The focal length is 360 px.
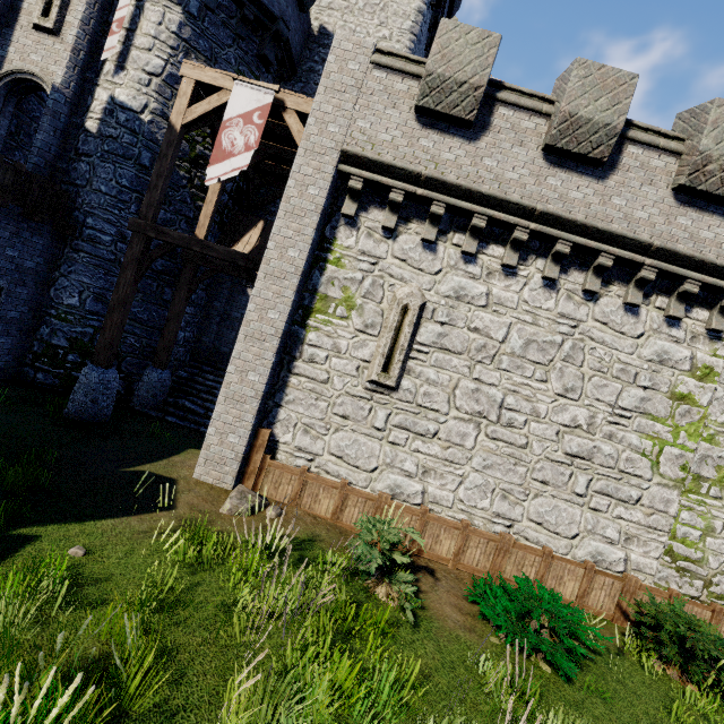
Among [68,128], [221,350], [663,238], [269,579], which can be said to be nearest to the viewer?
[269,579]

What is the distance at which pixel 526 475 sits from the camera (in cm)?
863

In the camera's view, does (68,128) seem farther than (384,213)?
Yes

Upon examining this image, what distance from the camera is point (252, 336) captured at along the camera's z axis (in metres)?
8.35

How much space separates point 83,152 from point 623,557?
1861 centimetres

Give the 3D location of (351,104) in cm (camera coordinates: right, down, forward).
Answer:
(-25, -591, 831)

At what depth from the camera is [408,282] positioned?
28.7 ft

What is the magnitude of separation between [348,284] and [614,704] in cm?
906

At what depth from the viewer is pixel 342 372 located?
346 inches

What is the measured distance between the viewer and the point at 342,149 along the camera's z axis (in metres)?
8.27

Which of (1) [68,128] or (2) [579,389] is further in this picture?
(1) [68,128]

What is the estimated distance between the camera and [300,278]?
27.4 ft

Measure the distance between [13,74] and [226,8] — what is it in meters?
6.93

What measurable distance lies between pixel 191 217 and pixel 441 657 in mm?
13916

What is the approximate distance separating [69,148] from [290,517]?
12765 millimetres

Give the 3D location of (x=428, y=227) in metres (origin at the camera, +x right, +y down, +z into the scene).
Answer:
(1.57, -3.19, 8.60)

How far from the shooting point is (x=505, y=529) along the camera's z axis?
864 centimetres

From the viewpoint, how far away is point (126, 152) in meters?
11.2

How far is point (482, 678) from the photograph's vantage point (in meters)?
5.44

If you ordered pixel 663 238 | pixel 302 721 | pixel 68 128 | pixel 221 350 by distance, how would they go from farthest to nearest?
1. pixel 221 350
2. pixel 68 128
3. pixel 663 238
4. pixel 302 721

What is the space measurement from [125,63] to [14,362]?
9671 millimetres

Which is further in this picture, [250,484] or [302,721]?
[250,484]

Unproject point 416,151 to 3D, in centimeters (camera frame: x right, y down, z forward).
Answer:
(125, -481, 826)
